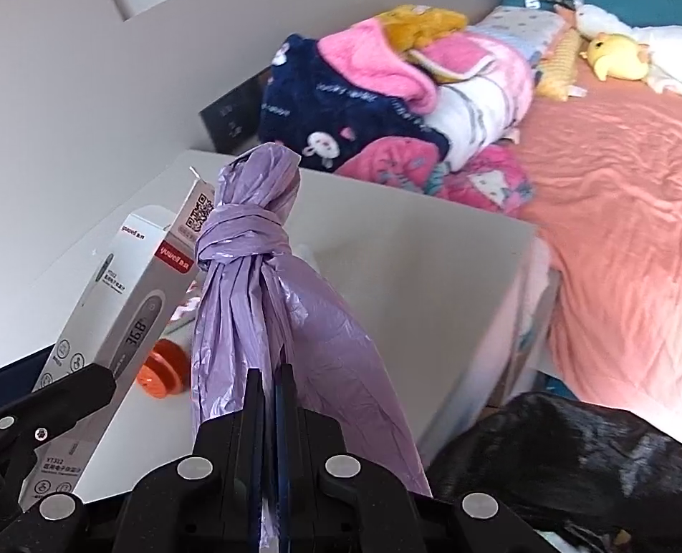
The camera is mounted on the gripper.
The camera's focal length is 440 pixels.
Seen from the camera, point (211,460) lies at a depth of 8.2 cm.
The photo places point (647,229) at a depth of 65.5 cm.
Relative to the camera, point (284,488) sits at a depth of 7.8 cm.
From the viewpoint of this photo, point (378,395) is 13.2 cm away.
